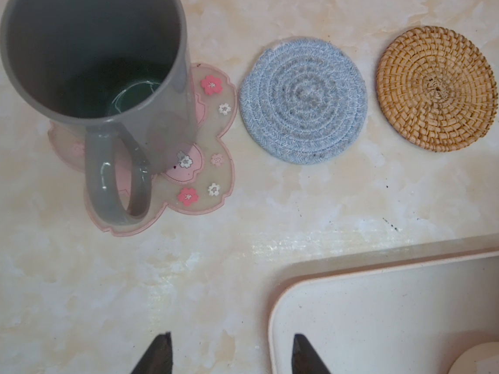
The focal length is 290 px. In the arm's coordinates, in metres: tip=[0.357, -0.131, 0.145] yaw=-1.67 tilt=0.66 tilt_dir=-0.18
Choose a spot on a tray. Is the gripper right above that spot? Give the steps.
Tray: at (363, 309)
Going straight down, the gripper lands at: (222, 287)
Gap right in the picture ≈ 0.108 m
Gap up in the picture ≈ -0.016 m
Picture right, in the arm's axes = (cos(yaw), sin(yaw)) = (cos(-1.67), sin(-1.67)) = (-0.099, -0.995)
Picture up, in the arm's axes = (-sin(yaw), cos(yaw)) = (0.995, -0.099)
Move = gap right × picture right + gap up × picture up = 0.108 × (-0.099, -0.995) + (-0.016) × (0.995, -0.099) = (-0.027, -0.106) m
Goal = tip + move = (0.357, -0.131) + (-0.027, -0.106) = (0.330, -0.237) m
Distance to move = √((-0.027)² + (-0.106)²) = 0.109 m
Lined up (within 0.02 m)? 0.109 ≥ 0.02, so no
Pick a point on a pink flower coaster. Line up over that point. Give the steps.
Pink flower coaster: at (209, 177)
Going straight down, the gripper lands at: (222, 287)
Gap right in the picture ≈ -0.011 m
Gap up in the picture ≈ 0.079 m
Picture right, in the arm's axes = (cos(yaw), sin(yaw)) = (cos(-1.67), sin(-1.67)) = (-0.099, -0.995)
Picture up, in the arm's axes = (-sin(yaw), cos(yaw)) = (0.995, -0.099)
Move = gap right × picture right + gap up × picture up = -0.011 × (-0.099, -0.995) + 0.079 × (0.995, -0.099) = (0.080, 0.003) m
Goal = tip + move = (0.357, -0.131) + (0.080, 0.003) = (0.437, -0.128) m
Distance to move = √(0.080² + 0.003²) = 0.080 m
Lined up to begin with (within 0.02 m)? 0.080 ≥ 0.02, so no
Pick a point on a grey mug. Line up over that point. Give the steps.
Grey mug: at (96, 52)
Going straight down, the gripper lands at: (222, 287)
Gap right in the picture ≈ -0.082 m
Gap up in the picture ≈ 0.143 m
Picture right, in the arm's axes = (cos(yaw), sin(yaw)) = (cos(-1.67), sin(-1.67)) = (-0.099, -0.995)
Picture up, in the arm's axes = (-sin(yaw), cos(yaw)) = (0.995, -0.099)
Move = gap right × picture right + gap up × picture up = -0.082 × (-0.099, -0.995) + 0.143 × (0.995, -0.099) = (0.150, 0.067) m
Goal = tip + move = (0.357, -0.131) + (0.150, 0.067) = (0.507, -0.064) m
Distance to move = √(0.150² + 0.067²) = 0.164 m
Lined up to begin with (within 0.02 m)? 0.164 ≥ 0.02, so no
